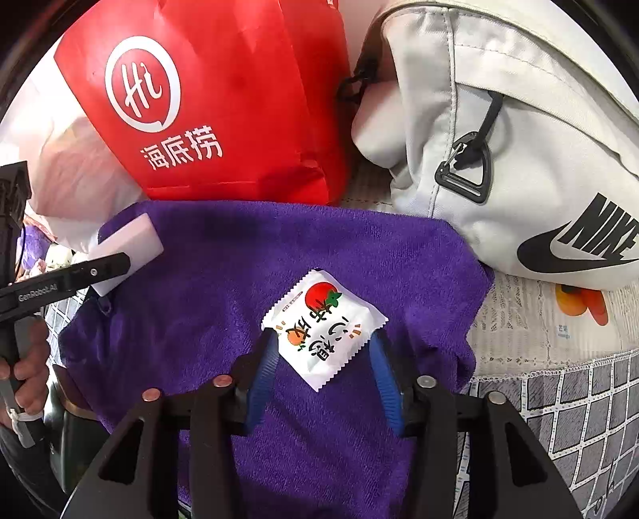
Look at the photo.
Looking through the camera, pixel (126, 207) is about 225 mm away.
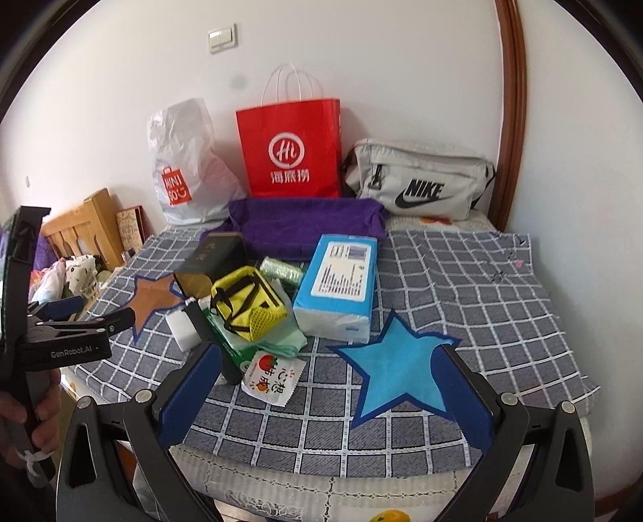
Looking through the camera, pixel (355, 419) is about 222 mm away.
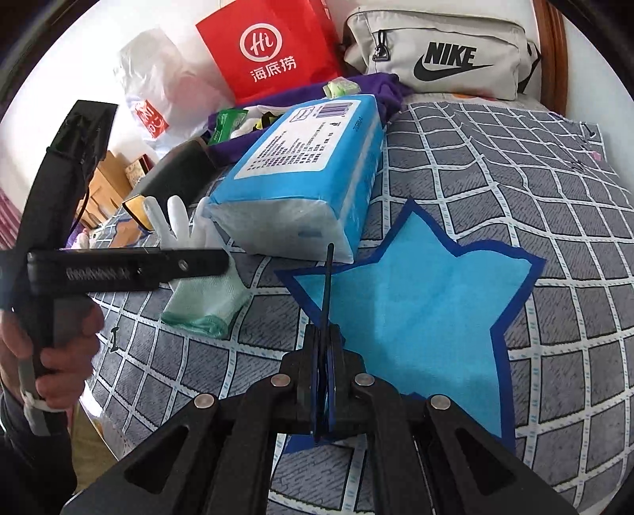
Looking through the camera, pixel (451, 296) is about 114 mm away.
